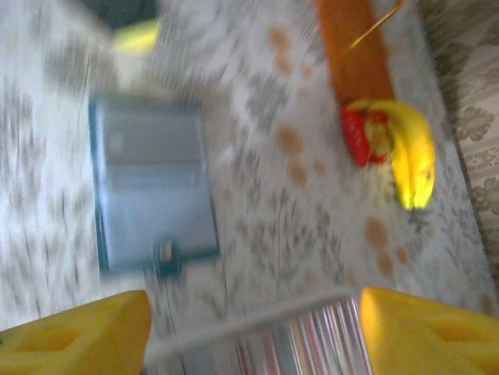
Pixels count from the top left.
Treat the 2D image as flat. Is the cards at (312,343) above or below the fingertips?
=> The cards at (312,343) appears below the fingertips in the 2D image.
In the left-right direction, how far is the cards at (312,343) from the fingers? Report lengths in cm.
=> Should be 5 cm to the right.
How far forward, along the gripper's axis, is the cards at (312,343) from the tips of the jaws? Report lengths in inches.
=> 4 in from the fingertips.
